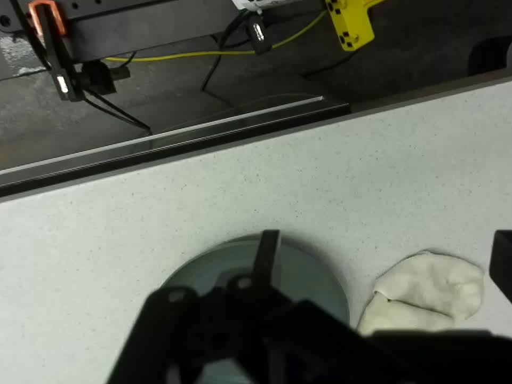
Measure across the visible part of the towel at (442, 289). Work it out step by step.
Actual size ≈ 15.9 cm
Opposite edges: (373, 294), (483, 287)
Apparent size = sqrt((483 - 373)^2 + (294 - 287)^2) = 110 px
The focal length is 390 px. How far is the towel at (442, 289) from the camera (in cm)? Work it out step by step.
Distance from the camera = focal length * actual size / apparent size = 390 * 15.9 / 110 = 56.4 cm
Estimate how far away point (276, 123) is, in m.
0.48
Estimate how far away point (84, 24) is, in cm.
41.1
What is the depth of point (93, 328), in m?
0.50
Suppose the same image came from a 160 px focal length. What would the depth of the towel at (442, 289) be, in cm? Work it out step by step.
Distance from the camera = focal length * actual size / apparent size = 160 * 15.9 / 110 = 23.1 cm
